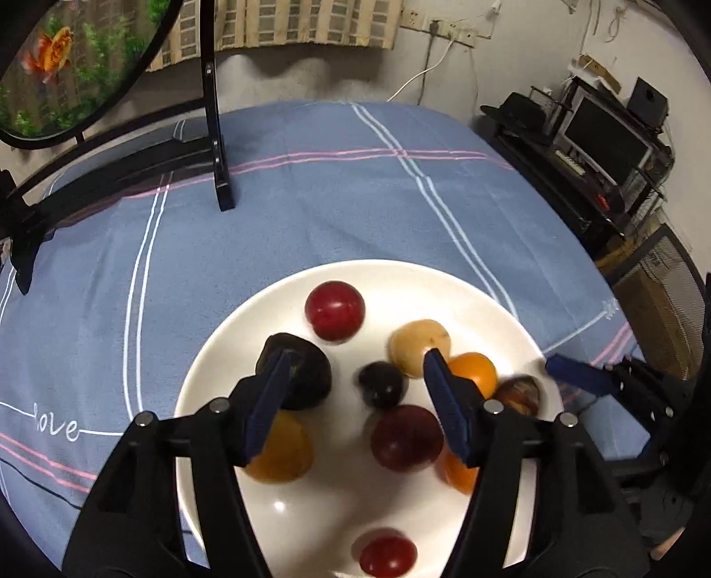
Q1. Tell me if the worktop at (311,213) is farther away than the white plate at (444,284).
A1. Yes.

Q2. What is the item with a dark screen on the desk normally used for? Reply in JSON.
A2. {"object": "computer monitor", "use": "displaying images and text from a computer"}

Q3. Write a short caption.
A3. A black gripper hovers over a dish of colorful fruit-like items on a cloth-covered table.

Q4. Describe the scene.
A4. A round white dish holding several rounded, fruit-like items in red, orange, tan and black sits on a blue cloth with white and pink stripes. Black gripper fingers with dark blue tips reach over it from the bottom of the view. In the background, a computer monitor stands on a dark desk at the right, and a patterned curtain hangs at the top.

